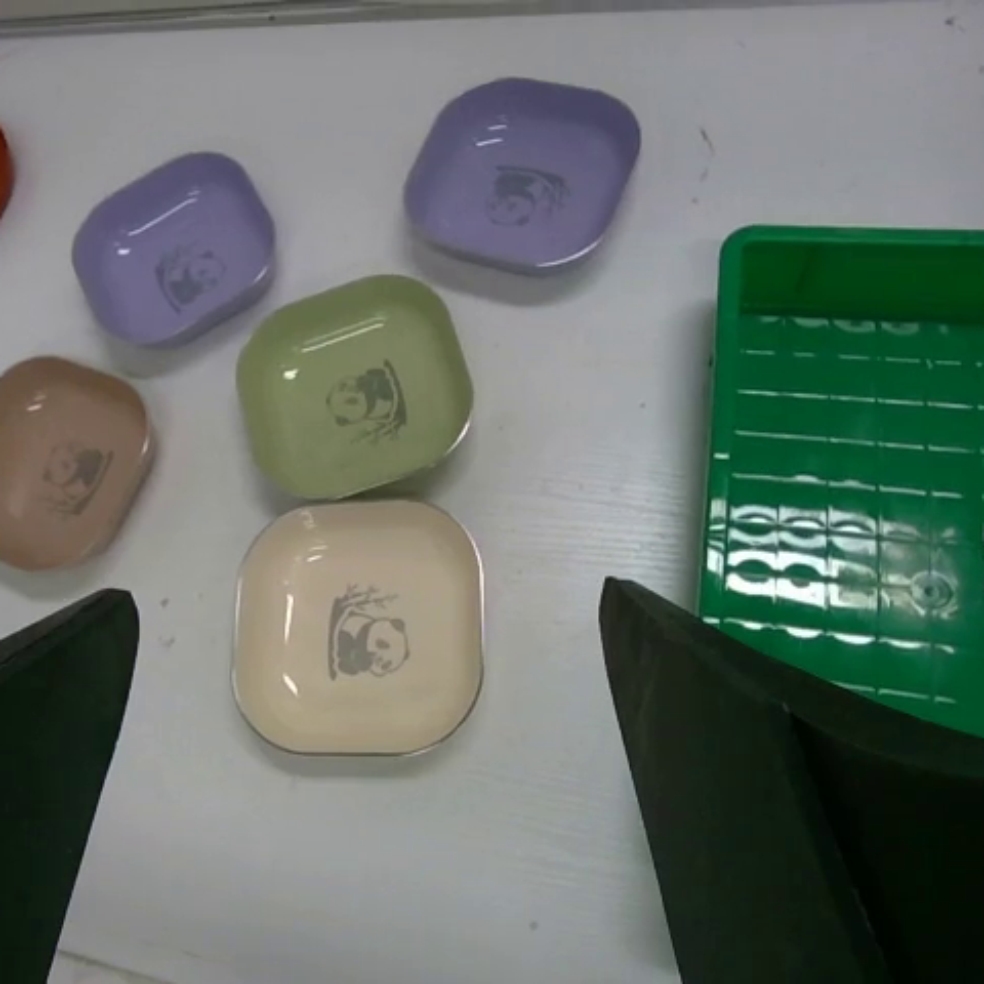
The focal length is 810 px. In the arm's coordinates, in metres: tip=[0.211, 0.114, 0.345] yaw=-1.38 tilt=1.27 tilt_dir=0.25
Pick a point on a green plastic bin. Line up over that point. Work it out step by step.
Green plastic bin: at (876, 480)
Going straight down, the gripper lands at: (515, 755)
Error right in the image ≈ 0.211 m
Error up in the image ≈ 0.137 m
Image right, in the arm's axes = (cos(yaw), sin(yaw)) = (cos(-1.38), sin(-1.38)) = (0.190, -0.982)
Image up, in the arm's axes = (-sin(yaw), cos(yaw)) = (0.982, 0.190)
Move = error right * image right + error up * image up = 0.211 * (0.190, -0.982) + 0.137 * (0.982, 0.190) = (0.175, -0.181) m
Target = tip + move = (0.211, 0.114) + (0.175, -0.181) = (0.386, -0.067) m
Distance to move = sqrt(0.175^2 + (-0.181)^2) = 0.252 m
Lined up before the move (within 0.02 m)? 0.252 >= 0.02, so no
